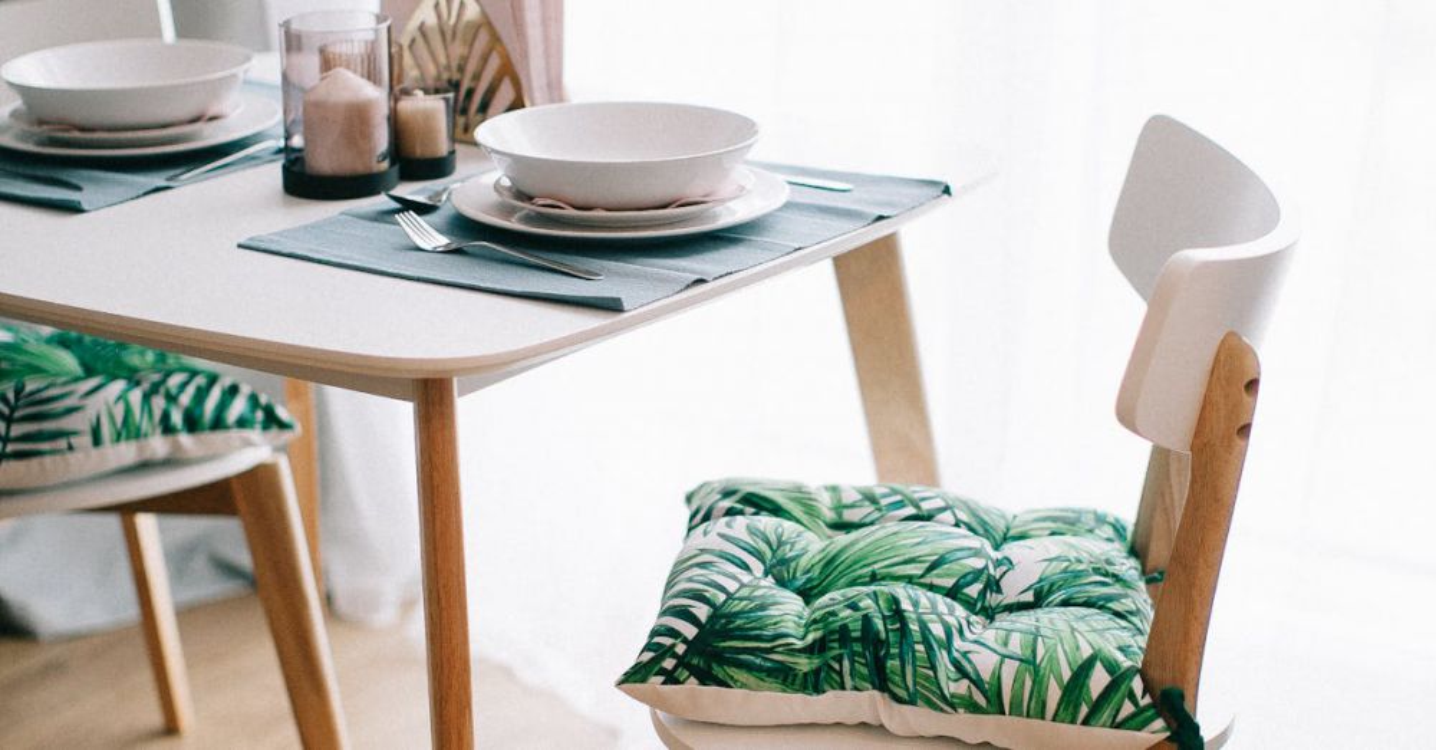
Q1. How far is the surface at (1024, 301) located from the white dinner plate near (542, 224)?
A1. 3.7 ft

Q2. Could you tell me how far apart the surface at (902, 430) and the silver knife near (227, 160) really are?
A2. 2.2 ft

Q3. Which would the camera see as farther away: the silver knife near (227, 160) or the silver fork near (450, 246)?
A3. the silver knife

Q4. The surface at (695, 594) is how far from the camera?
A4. 5.5 ft

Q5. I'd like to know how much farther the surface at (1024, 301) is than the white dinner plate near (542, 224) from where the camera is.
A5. 3.3 ft

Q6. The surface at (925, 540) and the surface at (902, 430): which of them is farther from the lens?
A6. the surface at (902, 430)

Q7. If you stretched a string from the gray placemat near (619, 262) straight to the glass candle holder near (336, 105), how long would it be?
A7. 1.1 ft

